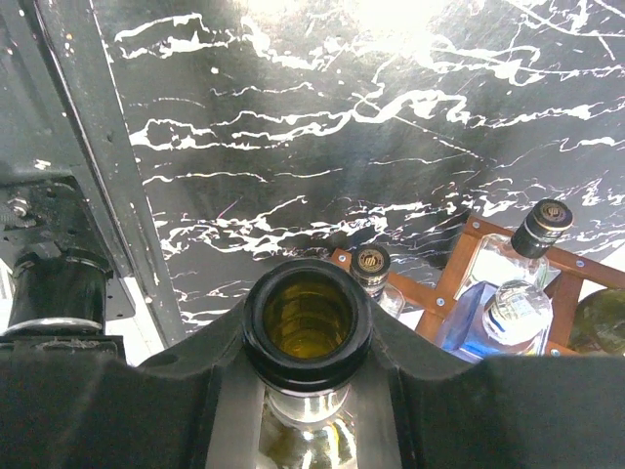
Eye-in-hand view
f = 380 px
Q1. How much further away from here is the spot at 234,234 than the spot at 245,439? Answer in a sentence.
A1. From the viewpoint, the spot at 234,234 is farther than the spot at 245,439 by approximately 24.4 cm.

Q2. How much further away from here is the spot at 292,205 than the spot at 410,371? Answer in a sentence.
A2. From the viewpoint, the spot at 292,205 is farther than the spot at 410,371 by approximately 26.2 cm.

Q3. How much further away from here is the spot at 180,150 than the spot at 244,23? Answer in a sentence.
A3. From the viewpoint, the spot at 180,150 is farther than the spot at 244,23 by approximately 5.5 cm.

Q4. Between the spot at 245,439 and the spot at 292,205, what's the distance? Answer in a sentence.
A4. Going straight from the spot at 245,439 to the spot at 292,205 covers 24.5 cm.

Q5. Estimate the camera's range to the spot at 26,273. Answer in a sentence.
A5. From the viewpoint of this photo, the spot at 26,273 is 28.0 cm away.

